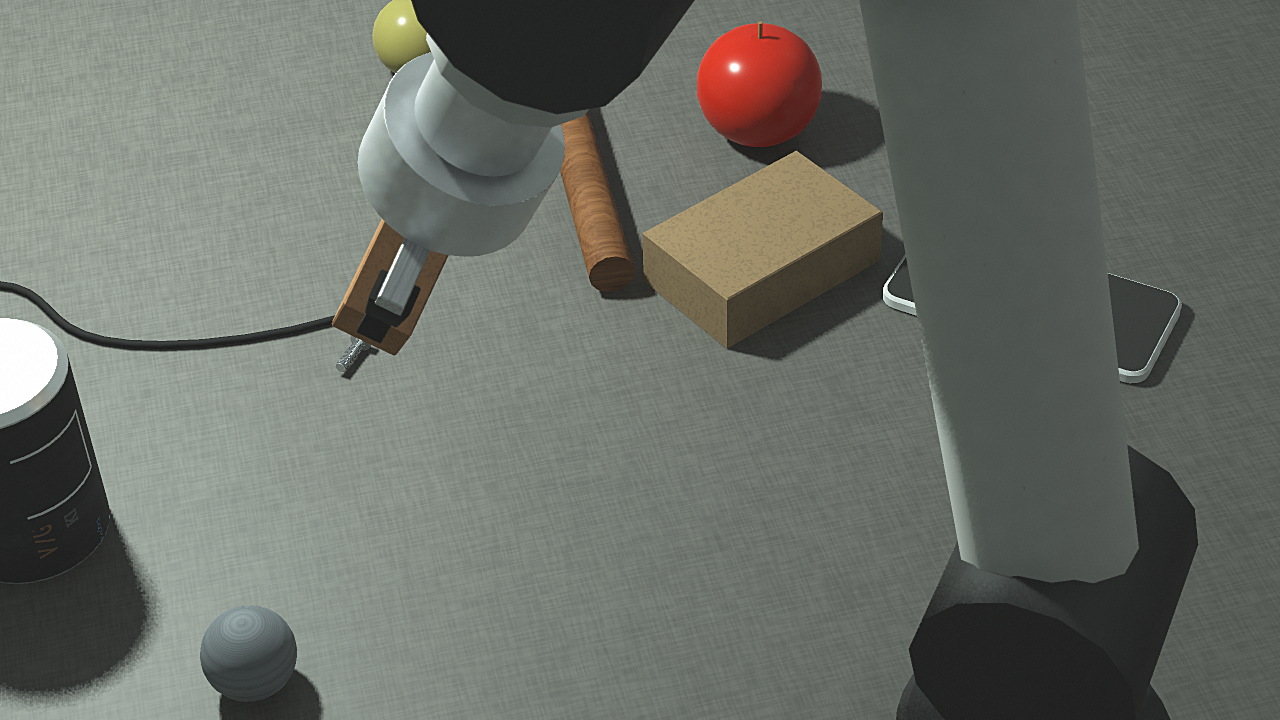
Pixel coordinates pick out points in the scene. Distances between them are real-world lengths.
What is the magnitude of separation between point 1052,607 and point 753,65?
1.641 ft

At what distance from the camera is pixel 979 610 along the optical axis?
33.11 inches

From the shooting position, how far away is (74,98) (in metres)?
1.347

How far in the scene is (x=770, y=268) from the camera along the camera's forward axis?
1.166 metres

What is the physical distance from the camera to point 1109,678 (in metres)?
0.836

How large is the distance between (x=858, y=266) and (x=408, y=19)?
1.026ft

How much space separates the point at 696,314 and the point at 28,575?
1.190 ft

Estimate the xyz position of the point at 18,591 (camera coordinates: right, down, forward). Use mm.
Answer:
(-294, 109, 1066)

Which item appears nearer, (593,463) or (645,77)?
(593,463)

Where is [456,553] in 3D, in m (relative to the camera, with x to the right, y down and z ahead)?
(-0.088, 0.092, 1.076)

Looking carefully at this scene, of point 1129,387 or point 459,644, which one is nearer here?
point 459,644

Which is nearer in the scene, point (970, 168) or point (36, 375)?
point (970, 168)

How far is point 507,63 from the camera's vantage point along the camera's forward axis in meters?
0.749

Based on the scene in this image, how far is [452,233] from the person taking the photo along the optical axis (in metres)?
0.846

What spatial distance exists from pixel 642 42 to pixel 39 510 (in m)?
0.454

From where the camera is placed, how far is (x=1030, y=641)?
2.757 feet

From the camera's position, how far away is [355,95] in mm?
1342
